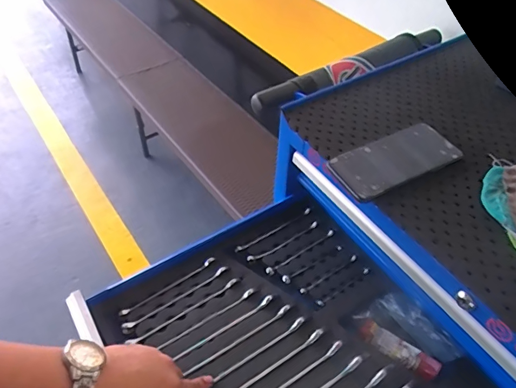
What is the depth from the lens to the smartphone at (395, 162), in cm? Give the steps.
Edge pixels: (341, 183), (443, 137)
Actual span across the view ≈ 14.1 cm
Apparent span = √((443 − 341)² + (183 − 137)²) = 112 px
Focal length ≈ 420 px
Distance = focal length × actual span / apparent span = 420 × 14.1 / 112 = 52.9 cm
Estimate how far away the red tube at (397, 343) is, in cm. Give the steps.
Edge pixels: (353, 317), (438, 373)
Actual span across the view ≈ 13.1 cm
Apparent span = √((438 − 353)² + (373 − 317)²) = 102 px
Distance = focal length × actual span / apparent span = 420 × 13.1 / 102 = 53.9 cm
